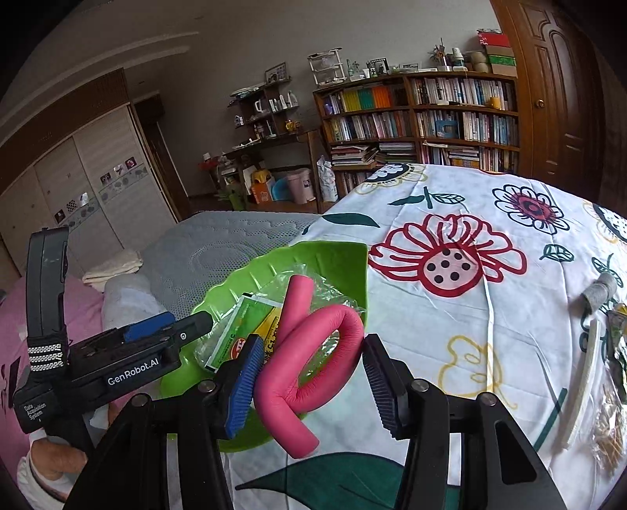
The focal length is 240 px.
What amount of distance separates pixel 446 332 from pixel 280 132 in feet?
8.36

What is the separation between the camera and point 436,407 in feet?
0.20

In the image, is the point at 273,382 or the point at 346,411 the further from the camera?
the point at 346,411

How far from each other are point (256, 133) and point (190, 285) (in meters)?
2.18

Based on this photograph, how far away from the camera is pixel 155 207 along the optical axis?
2.54m

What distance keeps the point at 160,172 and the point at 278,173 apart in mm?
1598

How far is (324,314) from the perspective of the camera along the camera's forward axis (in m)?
0.12

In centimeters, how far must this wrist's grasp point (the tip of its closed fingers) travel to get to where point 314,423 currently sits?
8.4

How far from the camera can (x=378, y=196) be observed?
40.6 cm

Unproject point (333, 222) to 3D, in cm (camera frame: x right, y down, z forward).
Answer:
(2.9, -8.6, 37.9)

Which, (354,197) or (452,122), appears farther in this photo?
(452,122)

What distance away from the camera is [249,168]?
8.758ft

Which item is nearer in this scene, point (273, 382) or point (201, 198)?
point (273, 382)

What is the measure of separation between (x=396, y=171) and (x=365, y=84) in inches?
62.33

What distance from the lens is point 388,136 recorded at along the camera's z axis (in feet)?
5.32

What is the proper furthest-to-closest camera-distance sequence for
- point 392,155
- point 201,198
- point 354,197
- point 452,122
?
point 201,198
point 392,155
point 452,122
point 354,197

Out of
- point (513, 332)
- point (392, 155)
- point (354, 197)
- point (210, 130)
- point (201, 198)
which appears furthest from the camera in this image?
point (201, 198)

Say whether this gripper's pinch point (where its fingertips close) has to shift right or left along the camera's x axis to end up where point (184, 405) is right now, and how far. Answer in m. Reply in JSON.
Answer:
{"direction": "left", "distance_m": 0.043}

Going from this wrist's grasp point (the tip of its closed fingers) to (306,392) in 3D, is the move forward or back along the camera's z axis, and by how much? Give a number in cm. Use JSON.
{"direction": "back", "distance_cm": 2.9}

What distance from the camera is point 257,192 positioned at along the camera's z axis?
2.67 m

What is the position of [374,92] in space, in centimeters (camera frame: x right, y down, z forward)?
(45.2, -142.3, 142.9)

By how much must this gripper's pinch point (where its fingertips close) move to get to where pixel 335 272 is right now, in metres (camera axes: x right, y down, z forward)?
(0.021, -0.040, 0.133)

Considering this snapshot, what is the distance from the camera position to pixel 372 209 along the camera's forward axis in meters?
0.38

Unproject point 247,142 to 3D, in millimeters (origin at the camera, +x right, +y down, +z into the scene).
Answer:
(-752, -1475, 2288)

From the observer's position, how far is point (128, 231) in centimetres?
232.6

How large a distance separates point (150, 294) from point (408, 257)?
3.429 ft

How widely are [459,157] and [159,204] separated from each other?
3299mm
